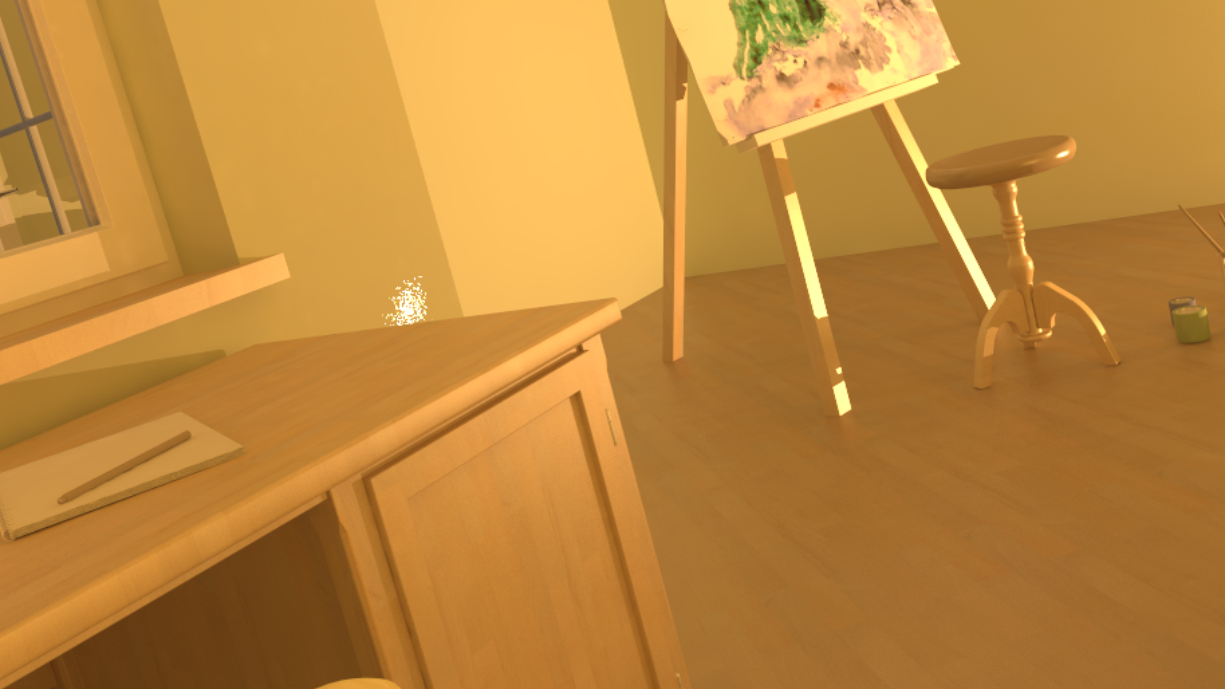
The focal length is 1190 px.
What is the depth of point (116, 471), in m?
1.135
